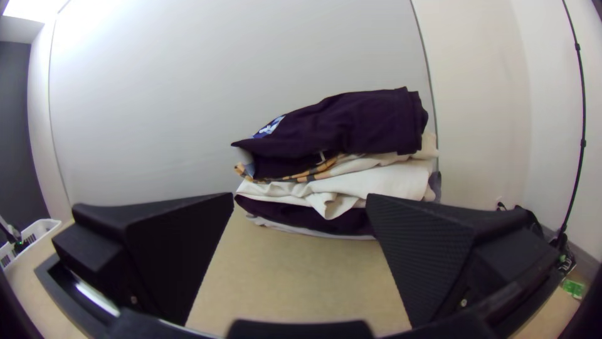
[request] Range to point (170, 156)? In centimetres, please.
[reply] 64.7 centimetres
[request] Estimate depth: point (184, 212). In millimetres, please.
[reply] 64 millimetres
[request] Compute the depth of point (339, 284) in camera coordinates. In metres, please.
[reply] 0.218 metres
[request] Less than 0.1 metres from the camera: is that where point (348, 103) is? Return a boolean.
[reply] false
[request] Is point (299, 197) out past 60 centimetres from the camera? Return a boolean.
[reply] false
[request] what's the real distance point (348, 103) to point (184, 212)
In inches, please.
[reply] 11.4 inches
